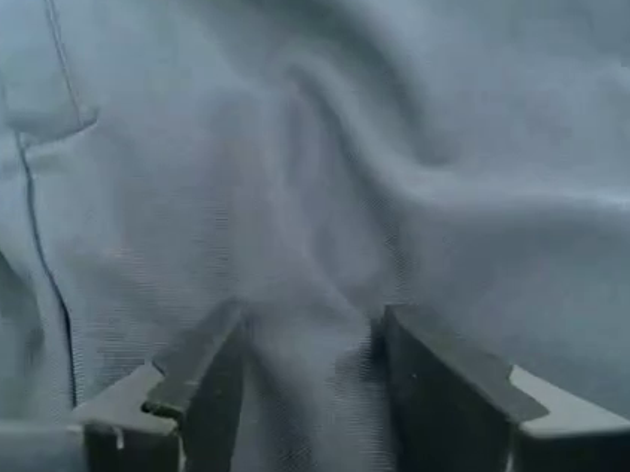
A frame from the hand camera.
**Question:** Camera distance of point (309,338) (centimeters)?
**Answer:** From the viewpoint of this photo, point (309,338) is 10cm away.

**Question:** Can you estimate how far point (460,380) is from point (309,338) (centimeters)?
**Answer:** From point (309,338) to point (460,380) it is 4cm.

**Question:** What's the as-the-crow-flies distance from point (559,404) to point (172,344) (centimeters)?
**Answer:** The distance of point (559,404) from point (172,344) is about 7cm.

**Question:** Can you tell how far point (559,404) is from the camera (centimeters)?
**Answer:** Point (559,404) sits 7cm from the camera.

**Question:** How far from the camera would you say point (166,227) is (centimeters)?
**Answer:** The depth of point (166,227) is 11cm.

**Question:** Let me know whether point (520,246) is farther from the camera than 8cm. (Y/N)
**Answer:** Y

